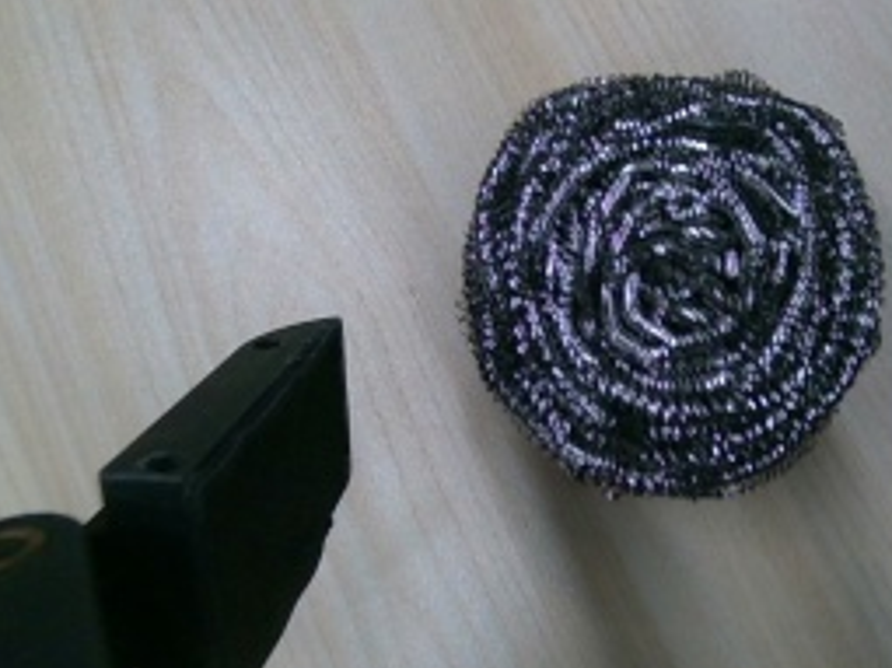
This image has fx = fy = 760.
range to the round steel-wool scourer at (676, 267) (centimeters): 9.4
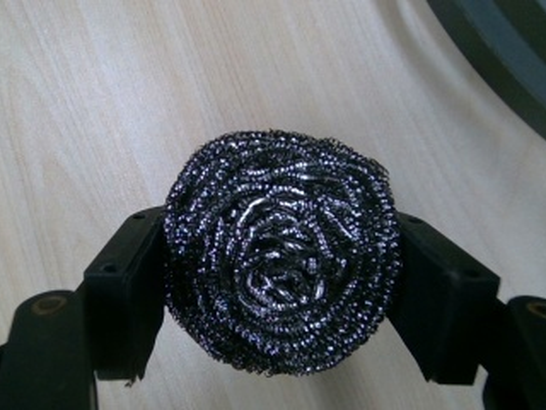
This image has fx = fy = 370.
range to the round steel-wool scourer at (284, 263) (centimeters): 6.5
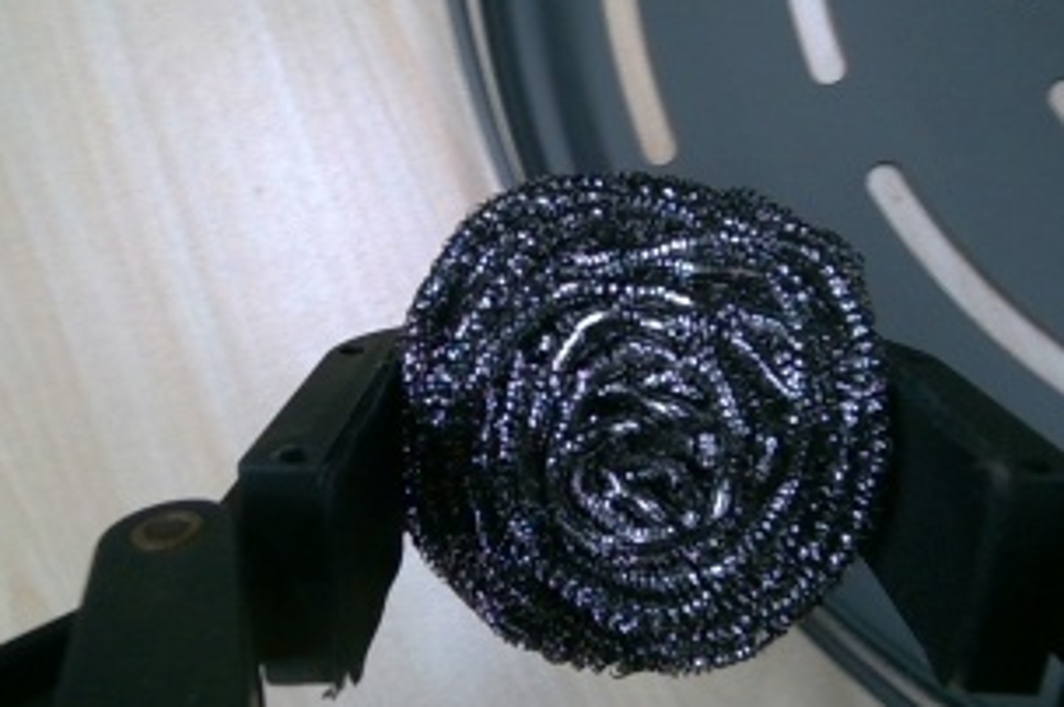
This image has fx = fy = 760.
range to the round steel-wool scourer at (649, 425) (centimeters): 6.5
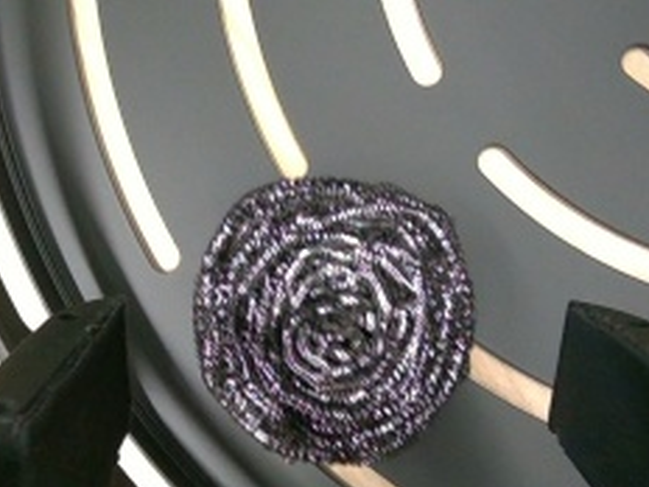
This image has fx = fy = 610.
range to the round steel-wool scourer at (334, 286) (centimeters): 11.5
